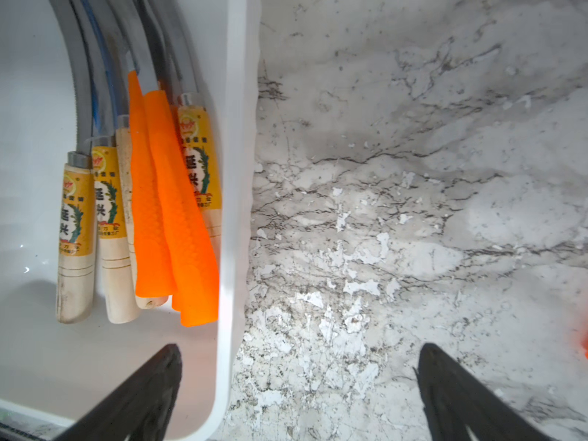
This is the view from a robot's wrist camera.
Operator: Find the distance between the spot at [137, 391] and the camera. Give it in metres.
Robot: 0.07
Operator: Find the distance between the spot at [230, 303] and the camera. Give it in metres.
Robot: 0.13
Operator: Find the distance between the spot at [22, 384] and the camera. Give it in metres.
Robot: 0.18
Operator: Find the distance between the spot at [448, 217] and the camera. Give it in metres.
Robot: 0.17
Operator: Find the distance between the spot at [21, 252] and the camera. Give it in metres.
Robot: 0.23
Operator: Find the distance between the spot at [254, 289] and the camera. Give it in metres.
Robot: 0.20
